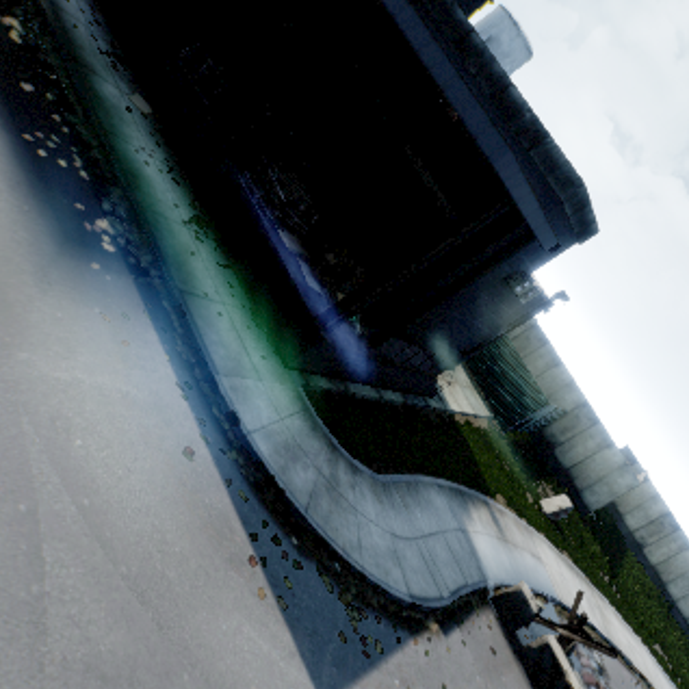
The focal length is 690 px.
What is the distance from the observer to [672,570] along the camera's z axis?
42.4 m

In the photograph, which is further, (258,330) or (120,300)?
(258,330)

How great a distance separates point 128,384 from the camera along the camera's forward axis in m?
9.92

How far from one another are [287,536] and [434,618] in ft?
14.7

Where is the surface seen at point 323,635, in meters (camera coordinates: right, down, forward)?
(-0.26, 4.29, 10.21)

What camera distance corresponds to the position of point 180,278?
12657 millimetres

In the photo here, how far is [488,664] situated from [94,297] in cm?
1088

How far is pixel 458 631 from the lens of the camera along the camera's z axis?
14224mm

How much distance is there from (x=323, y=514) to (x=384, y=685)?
2.86 m

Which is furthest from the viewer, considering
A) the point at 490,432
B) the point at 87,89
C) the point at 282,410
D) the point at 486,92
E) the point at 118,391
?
the point at 490,432

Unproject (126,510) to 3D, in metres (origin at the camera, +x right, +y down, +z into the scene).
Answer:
(-2.53, 1.96, 8.44)

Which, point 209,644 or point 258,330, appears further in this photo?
point 258,330

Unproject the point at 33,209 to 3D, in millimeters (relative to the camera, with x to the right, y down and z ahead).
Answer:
(-4442, -1956, 10523)

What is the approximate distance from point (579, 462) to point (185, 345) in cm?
2751

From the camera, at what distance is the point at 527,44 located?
45724 mm

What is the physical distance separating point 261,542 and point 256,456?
1516 millimetres

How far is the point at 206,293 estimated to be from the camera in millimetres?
13147

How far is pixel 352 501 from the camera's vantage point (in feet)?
43.1

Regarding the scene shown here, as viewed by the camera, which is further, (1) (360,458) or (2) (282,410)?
(1) (360,458)

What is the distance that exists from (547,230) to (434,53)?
4.84 m

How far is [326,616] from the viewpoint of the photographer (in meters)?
10.6

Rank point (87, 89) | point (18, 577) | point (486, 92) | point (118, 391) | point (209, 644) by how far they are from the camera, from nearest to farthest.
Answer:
point (18, 577), point (209, 644), point (118, 391), point (87, 89), point (486, 92)

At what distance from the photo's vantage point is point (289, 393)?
1363 centimetres
